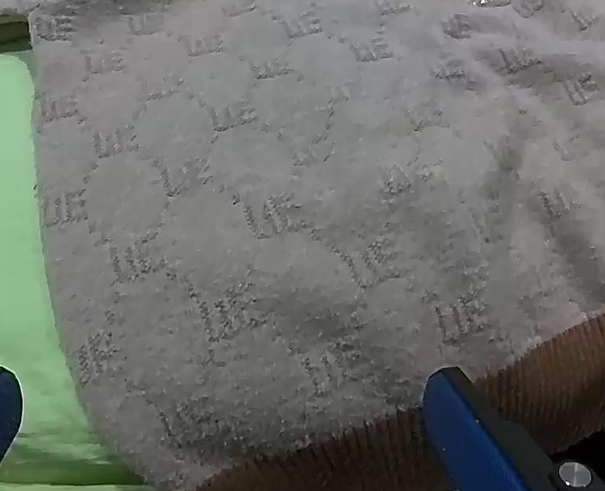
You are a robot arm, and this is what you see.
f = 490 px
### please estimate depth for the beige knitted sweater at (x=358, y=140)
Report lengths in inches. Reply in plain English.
The distance from the camera to the beige knitted sweater at (x=358, y=140) is 9.6 inches.

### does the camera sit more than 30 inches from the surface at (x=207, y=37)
nope

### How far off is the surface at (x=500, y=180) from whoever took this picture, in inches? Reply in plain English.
The camera is separated from the surface at (x=500, y=180) by 9.2 inches.

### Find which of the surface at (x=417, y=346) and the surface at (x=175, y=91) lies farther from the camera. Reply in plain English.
Comparing the surface at (x=175, y=91) and the surface at (x=417, y=346), the more distant object is the surface at (x=175, y=91).

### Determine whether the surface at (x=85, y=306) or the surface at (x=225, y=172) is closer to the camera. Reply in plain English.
Depth-wise, of the surface at (x=85, y=306) and the surface at (x=225, y=172), the nearer is the surface at (x=85, y=306).

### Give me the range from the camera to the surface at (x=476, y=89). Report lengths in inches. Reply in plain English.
In this image, the depth of the surface at (x=476, y=89) is roughly 10.7 inches.

